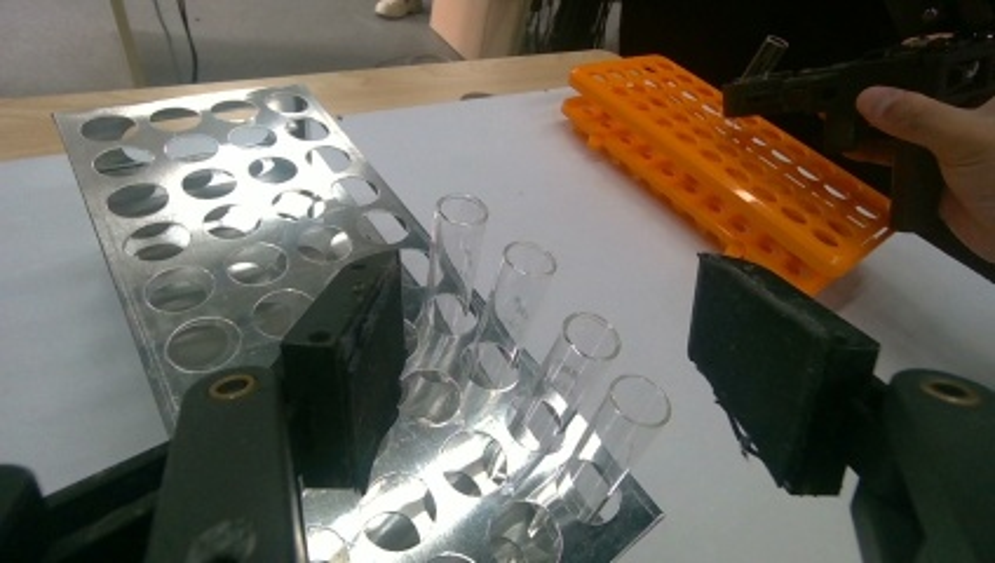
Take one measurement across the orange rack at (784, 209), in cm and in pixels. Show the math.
Real size ≈ 23.8 cm
Opposite edges: (571, 75), (860, 259)
Size in pixels = sqrt((860 - 571)^2 + (259 - 75)^2) = 343 px
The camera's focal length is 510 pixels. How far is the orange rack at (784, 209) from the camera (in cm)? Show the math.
Depth = focal length * real size / size in pixels = 510 * 23.8 / 343 = 35.4 cm
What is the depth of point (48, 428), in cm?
18.9
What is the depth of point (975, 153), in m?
0.261
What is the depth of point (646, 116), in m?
0.372
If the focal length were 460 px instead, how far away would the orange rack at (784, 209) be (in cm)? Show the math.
Depth = focal length * real size / size in pixels = 460 * 23.8 / 343 = 31.9 cm
